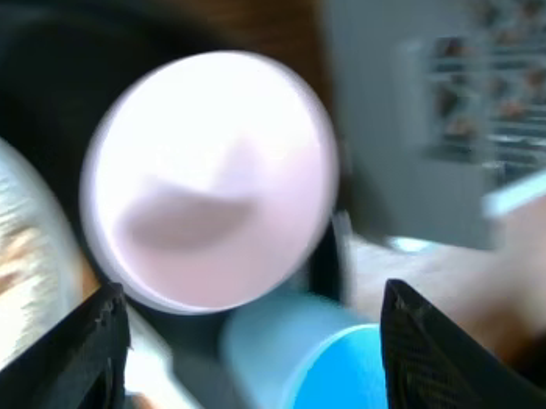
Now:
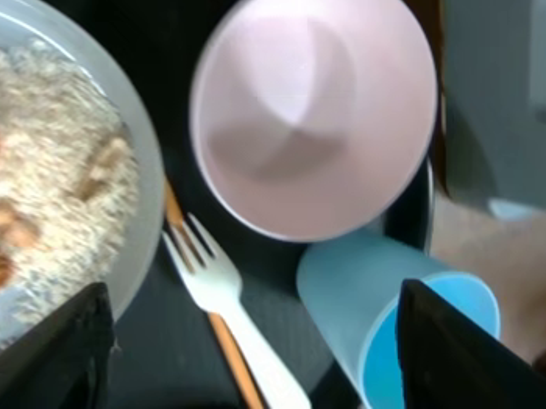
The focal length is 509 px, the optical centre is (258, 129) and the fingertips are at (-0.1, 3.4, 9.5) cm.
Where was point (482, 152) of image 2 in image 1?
[381, 194]
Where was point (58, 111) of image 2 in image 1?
out of view
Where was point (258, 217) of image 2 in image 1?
[176, 292]
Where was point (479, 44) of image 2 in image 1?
[365, 94]
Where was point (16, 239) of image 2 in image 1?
out of view
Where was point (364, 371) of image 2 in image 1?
out of view
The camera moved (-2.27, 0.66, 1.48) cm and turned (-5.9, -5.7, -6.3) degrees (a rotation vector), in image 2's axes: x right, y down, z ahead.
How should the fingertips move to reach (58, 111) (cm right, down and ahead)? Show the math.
In image 1: out of view, so can't triangulate
Estimated depth ~ 21.7 cm
Right of the camera = (x - centre x) * depth / focal length = (58 - 258) * 21.7 / 509 = -8.5 cm
Down from the camera = (y - centre y) * depth / focal length = (111 - 129) * 21.7 / 509 = -0.8 cm
Offset = (right, down, depth) - fingertips = (-8.5, -0.8, 21.7) - (-0.1, 3.4, 9.5) = (-8.4, -4.2, 12.2) cm
Would the fingertips close on that exact spot? no
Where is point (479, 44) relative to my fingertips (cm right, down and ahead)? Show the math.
In image 1: (365, 94)
Lens distortion: small
Without the rotation = (365, 94) rotated by (5.9, 5.7, 6.3) degrees = (427, 55)
Shift in x = 427 - 479 = -52 px
Pixels from centre = 427 - 258 = 169 px
Depth = (focal length * move right - pixels from centre * move ahead) / shift = (509 * (-2.27) - 169 * 1.48) / (-52) = (-1155.43 - 250.12) / (-52) = -1405.55 / (-52) = 27.0 cm
Right of the camera = (x - centre x) * depth / focal length = (479 - 258) * 27.0 / 509 = 11.7 cm
Down from the camera = (y - centre y) * depth / focal length = (44 - 129) * 27.0 / 509 = -4.5 cm
Offset = (right, down, depth) - fingertips = (11.7, -4.5, 27.0) - (-0.1, 3.4, 9.5) = (11.8, -7.9, 17.5) cm
Would the fingertips close on that exact spot? no
